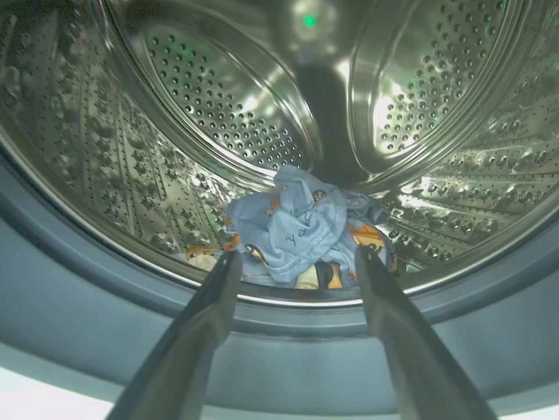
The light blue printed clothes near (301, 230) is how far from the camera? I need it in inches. The light blue printed clothes near (301, 230) are at a depth of 10 inches.
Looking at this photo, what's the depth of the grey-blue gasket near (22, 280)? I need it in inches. The scene depth at the grey-blue gasket near (22, 280) is 6 inches.
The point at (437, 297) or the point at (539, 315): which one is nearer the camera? Out of the point at (437, 297) and the point at (539, 315), closest to the camera is the point at (539, 315).
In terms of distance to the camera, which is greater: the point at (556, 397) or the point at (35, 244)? Of the point at (556, 397) and the point at (35, 244), the one farther from the camera is the point at (35, 244).
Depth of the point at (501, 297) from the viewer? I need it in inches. The estimated depth of the point at (501, 297) from the camera is 6 inches.
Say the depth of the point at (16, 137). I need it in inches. The z-distance from the camera to the point at (16, 137) is 6 inches.
